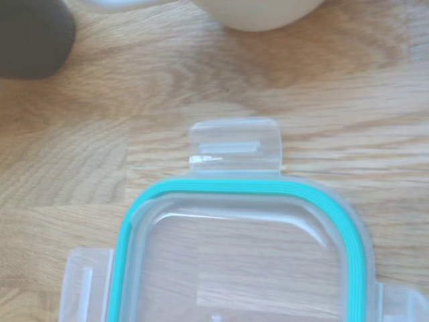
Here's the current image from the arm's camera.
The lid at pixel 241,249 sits 7.3 in from the camera.
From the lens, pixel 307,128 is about 7.2 in away.
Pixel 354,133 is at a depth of 6.8 in.
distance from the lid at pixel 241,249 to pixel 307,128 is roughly 2.5 in
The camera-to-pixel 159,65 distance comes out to 9.2 in.
